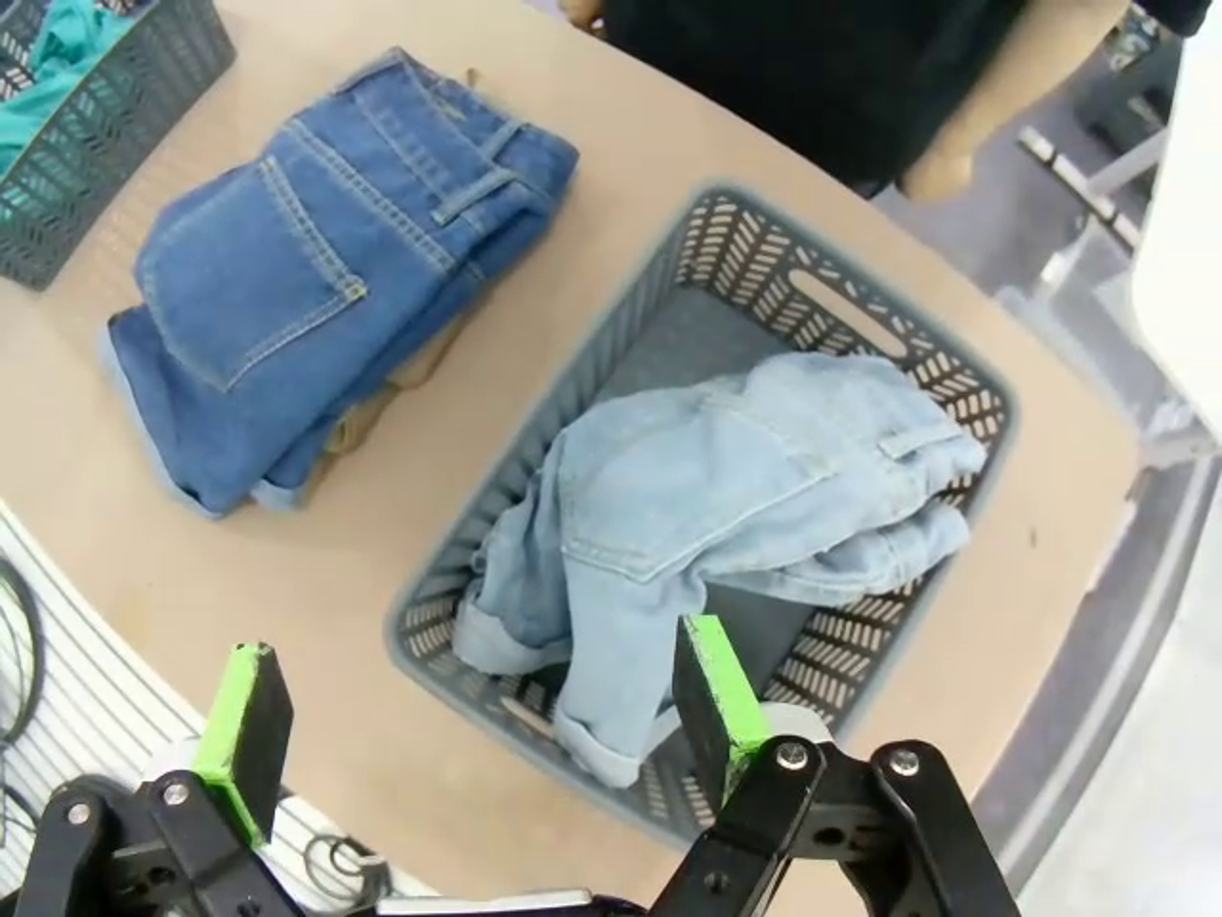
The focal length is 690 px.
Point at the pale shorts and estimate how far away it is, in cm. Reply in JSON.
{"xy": [736, 488], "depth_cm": 30.0}
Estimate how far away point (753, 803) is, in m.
0.087
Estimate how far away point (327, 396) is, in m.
0.372
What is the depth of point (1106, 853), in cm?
106.1
